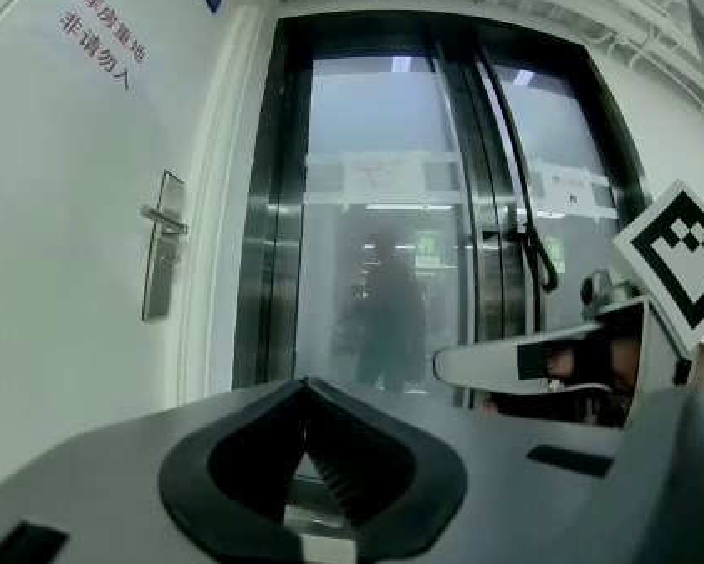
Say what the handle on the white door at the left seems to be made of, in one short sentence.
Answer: It seems to be made of silver-coloured metal.
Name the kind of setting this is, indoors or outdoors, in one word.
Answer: Indoors
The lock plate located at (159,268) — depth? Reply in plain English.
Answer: Around 436 mm.
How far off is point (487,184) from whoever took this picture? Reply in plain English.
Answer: Estimated at 929 mm.
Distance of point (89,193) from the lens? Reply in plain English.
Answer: 252 mm or so.
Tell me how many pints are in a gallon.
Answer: Eight pints
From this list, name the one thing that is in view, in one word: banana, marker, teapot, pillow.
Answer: Marker
